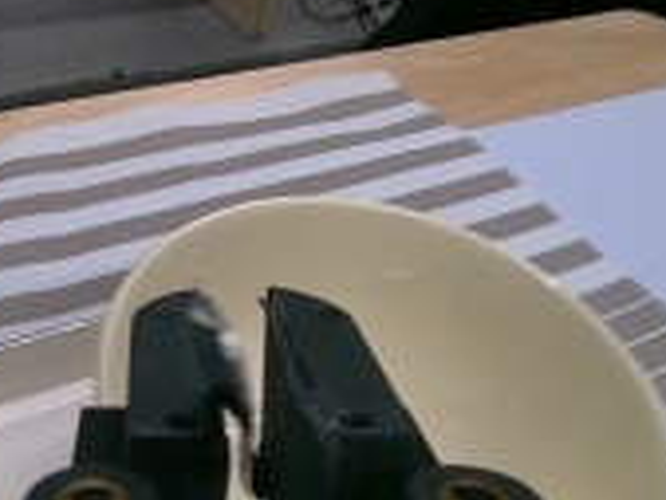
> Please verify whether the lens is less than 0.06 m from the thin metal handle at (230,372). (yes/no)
No.
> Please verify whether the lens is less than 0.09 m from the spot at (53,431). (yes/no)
No.
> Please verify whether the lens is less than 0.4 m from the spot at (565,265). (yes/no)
Yes.
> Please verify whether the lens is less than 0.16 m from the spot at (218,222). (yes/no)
No.
